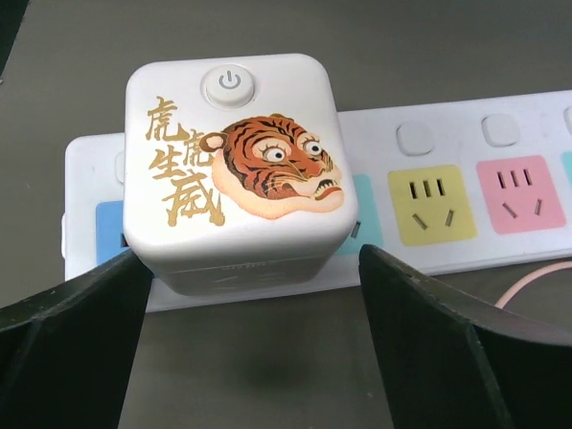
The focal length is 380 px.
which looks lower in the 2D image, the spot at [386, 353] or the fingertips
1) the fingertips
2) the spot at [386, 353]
2
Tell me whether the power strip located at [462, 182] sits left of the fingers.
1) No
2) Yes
1
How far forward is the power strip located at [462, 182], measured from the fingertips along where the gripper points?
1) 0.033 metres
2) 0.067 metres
1
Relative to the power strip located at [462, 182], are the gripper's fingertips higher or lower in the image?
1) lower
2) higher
1
